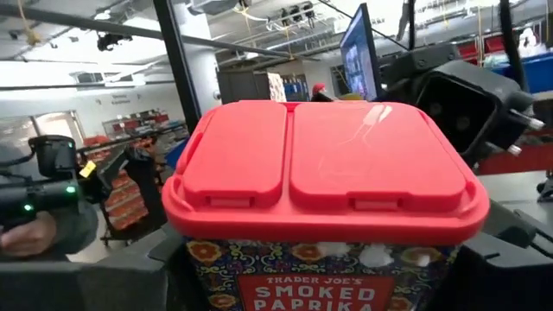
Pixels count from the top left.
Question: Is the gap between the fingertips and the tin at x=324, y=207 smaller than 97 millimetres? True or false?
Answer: true

